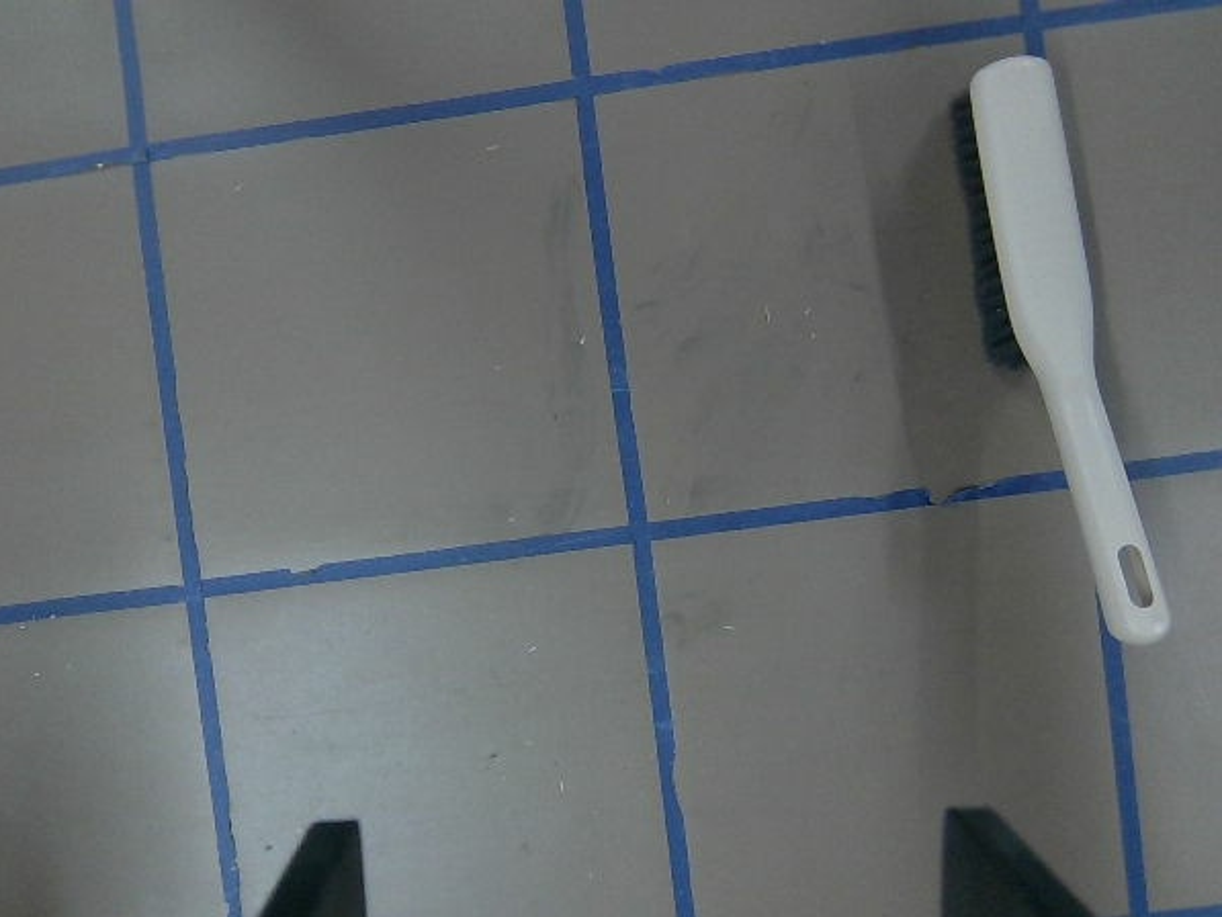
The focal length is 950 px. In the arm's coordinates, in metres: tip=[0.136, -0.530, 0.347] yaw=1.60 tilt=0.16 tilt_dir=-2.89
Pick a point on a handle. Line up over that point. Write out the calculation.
Handle: pixel (1128, 582)
Going straight down, the gripper lands at: (627, 633)
Gap right in the picture ≈ 0.219 m
Gap up in the picture ≈ 0.028 m
Picture right, in the arm's axes = (cos(yaw), sin(yaw)) = (cos(1.60), sin(1.60)) = (-0.029, 1.000)
Picture up, in the arm's axes = (-sin(yaw), cos(yaw)) = (-1.000, -0.029)
Move = gap right * picture right + gap up * picture up = 0.219 * (-0.029, 1.000) + 0.028 * (-1.000, -0.029) = (-0.034, 0.218) m
Goal = tip + move = (0.136, -0.530) + (-0.034, 0.218) = (0.102, -0.312) m
Length of the move = sqrt((-0.034)^2 + 0.218^2) = 0.221 m
Lined up to begin with (within 0.02 m)? 0.221 >= 0.02, so no
